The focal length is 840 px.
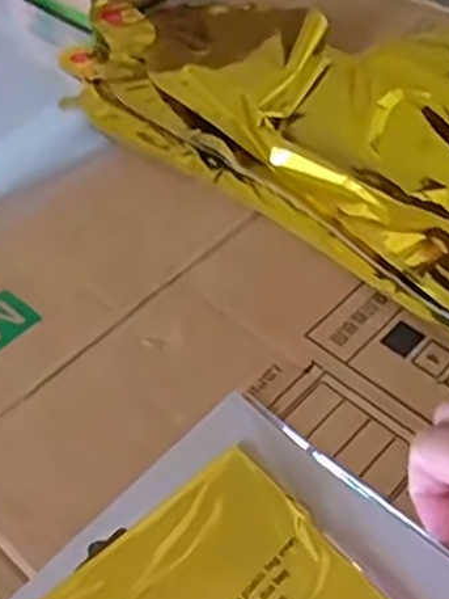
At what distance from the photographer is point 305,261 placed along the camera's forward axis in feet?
1.49

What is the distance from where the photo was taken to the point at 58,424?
39.1 centimetres

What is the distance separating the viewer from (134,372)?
0.41 meters

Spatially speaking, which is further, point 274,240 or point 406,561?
point 274,240

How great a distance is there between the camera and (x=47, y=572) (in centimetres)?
34.0

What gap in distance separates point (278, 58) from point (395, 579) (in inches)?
13.74

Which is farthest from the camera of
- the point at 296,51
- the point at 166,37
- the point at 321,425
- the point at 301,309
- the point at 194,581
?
the point at 166,37

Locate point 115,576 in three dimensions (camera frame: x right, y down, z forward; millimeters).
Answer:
(-43, 110, 332)

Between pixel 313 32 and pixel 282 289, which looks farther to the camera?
pixel 313 32

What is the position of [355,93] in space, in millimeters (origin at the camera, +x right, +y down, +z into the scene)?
(86, -134, 548)

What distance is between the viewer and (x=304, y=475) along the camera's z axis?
14.56 inches

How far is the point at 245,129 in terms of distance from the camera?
51.6cm

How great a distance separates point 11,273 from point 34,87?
0.588 feet

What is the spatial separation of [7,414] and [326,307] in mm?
169

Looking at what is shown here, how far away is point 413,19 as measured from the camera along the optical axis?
24.66 inches

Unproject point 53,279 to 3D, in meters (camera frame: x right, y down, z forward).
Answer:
(-0.093, -0.011, 0.454)

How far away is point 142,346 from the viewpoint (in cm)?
41.9

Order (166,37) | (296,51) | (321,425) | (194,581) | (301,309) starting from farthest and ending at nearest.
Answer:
(166,37) > (296,51) > (301,309) > (321,425) > (194,581)

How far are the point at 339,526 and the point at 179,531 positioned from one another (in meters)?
0.07

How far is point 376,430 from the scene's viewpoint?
38.8 cm

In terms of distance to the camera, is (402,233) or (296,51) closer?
(402,233)

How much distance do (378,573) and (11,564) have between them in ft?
0.50

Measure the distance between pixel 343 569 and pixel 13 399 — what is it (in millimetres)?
173
